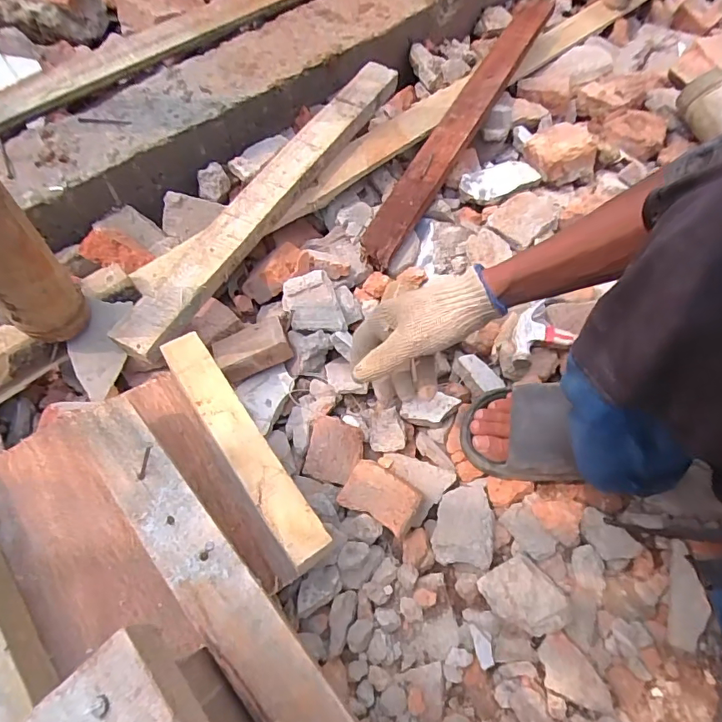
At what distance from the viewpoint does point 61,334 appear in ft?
1.744

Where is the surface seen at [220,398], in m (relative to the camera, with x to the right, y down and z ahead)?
(-0.143, 0.039, 0.489)

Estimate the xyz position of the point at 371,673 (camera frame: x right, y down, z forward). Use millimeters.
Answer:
(10, 313, 480)

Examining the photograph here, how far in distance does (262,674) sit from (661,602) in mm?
426

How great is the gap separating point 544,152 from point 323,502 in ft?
2.140

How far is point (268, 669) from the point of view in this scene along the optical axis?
37.5cm

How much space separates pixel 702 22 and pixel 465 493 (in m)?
1.152

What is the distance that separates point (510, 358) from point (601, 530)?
22.4cm

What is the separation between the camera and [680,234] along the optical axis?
19.8 centimetres

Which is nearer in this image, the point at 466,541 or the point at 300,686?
the point at 300,686

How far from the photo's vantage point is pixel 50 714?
0.179m

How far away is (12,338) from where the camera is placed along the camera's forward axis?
0.551 m

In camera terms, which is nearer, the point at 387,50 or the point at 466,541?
the point at 466,541

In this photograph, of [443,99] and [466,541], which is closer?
[466,541]

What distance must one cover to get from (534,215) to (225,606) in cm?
67.1

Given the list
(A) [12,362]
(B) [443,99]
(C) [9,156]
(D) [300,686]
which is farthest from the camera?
(B) [443,99]

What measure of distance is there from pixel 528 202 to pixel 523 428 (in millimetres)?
403

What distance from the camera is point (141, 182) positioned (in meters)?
0.702

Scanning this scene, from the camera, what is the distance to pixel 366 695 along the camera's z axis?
0.474m

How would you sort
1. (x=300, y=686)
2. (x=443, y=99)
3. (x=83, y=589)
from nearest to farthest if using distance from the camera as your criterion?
1. (x=300, y=686)
2. (x=83, y=589)
3. (x=443, y=99)

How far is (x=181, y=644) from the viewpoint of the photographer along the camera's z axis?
44.5 cm

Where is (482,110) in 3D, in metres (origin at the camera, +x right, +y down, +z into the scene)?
(0.200, -0.413, 0.788)

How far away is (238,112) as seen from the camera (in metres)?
0.743
